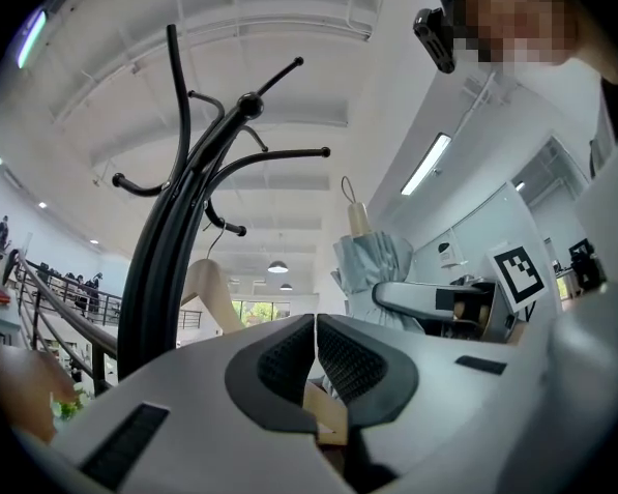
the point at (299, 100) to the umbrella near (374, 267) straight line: 8.1 ft
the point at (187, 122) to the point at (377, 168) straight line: 4.8 ft
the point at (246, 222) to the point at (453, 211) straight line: 15.1 ft
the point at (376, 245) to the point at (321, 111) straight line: 8.1 ft
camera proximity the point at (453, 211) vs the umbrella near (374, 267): The umbrella near (374, 267)
